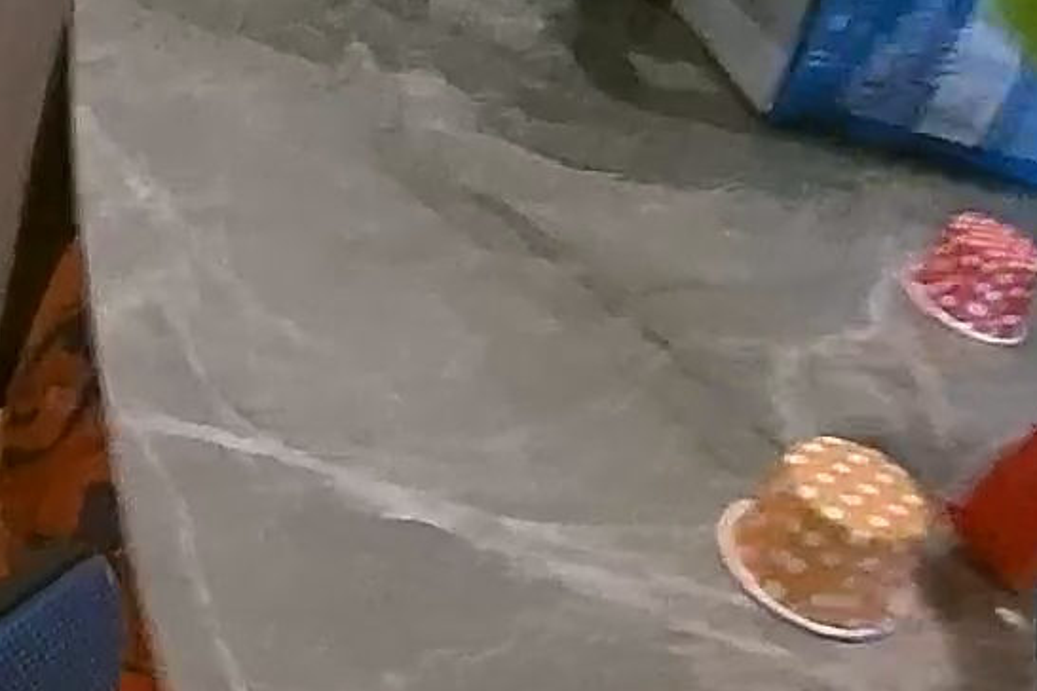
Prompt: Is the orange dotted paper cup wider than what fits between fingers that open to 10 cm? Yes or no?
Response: no

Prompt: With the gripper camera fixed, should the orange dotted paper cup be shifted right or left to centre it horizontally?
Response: left

